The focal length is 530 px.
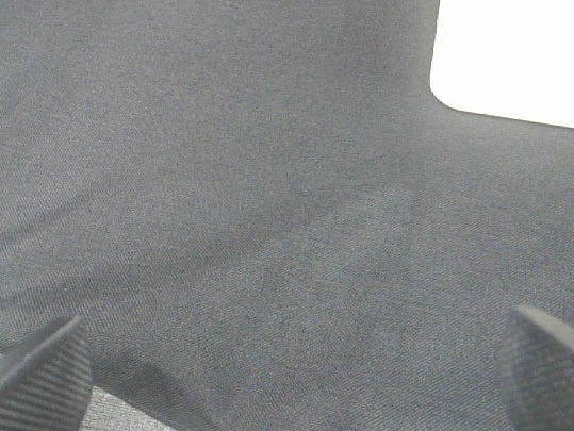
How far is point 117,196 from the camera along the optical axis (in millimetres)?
405

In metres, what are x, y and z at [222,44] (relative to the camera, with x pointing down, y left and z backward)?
(-0.161, 0.061, -0.502)

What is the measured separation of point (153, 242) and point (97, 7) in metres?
0.28

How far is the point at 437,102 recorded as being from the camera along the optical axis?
45.9 cm

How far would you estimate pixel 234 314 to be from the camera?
35.3cm

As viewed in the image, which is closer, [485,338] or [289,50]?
[485,338]

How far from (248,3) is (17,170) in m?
0.27

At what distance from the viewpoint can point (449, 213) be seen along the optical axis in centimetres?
39.7

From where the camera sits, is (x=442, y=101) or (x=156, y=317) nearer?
(x=156, y=317)

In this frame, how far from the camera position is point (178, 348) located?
1.116 ft

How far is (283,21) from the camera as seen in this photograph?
0.52 meters

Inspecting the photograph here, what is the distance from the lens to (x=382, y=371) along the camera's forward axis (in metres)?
0.33

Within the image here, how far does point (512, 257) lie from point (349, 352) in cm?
13.8

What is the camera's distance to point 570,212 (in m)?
0.40

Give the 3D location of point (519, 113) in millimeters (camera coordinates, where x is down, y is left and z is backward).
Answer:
(-84, -192, -442)

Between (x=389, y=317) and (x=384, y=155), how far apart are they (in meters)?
0.14

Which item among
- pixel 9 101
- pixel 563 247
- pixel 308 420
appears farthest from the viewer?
pixel 9 101

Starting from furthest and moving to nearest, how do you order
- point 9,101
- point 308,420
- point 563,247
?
point 9,101
point 563,247
point 308,420

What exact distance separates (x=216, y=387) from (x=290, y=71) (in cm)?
28.6

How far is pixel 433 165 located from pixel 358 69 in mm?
122

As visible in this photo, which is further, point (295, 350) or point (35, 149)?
point (35, 149)

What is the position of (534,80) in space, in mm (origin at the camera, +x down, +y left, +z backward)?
(-104, -190, -412)

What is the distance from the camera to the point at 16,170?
418mm
